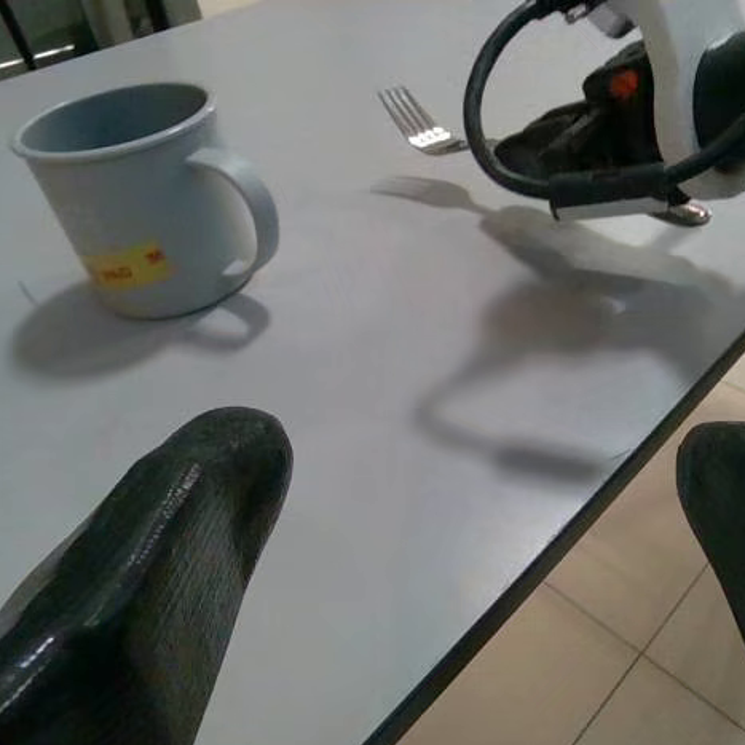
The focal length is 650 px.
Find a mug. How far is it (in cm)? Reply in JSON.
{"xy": [128, 163], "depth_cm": 23.1}
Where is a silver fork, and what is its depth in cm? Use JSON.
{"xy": [415, 123], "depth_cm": 40.8}
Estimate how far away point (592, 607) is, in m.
0.890
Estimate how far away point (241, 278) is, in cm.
28.0
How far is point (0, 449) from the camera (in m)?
0.234
